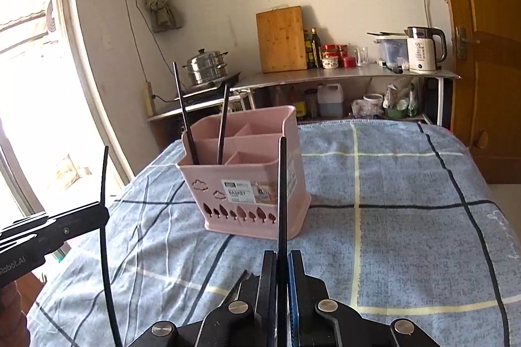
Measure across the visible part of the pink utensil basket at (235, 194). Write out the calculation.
Real span ~ 17.3 cm
Opposite edges: (234, 112), (251, 236)
Span in the image = sqrt((251 - 234)**2 + (236 - 112)**2) = 125 px
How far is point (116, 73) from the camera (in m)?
1.09
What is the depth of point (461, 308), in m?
0.17
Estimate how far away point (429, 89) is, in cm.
119.4
